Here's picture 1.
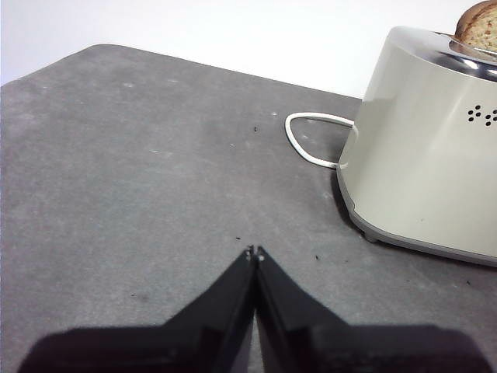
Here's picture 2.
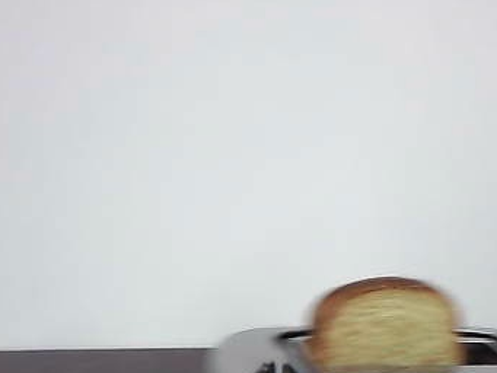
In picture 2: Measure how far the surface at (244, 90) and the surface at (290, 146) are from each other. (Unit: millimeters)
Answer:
About 85 mm apart.
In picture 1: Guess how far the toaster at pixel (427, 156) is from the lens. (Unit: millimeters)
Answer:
It's about 284 mm away.
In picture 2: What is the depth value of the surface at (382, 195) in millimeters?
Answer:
Somewhere near 831 mm.
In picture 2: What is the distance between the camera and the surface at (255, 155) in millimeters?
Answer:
The surface at (255, 155) sits about 784 mm away.
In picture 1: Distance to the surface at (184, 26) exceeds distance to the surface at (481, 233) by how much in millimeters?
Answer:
Estimated 386 mm.
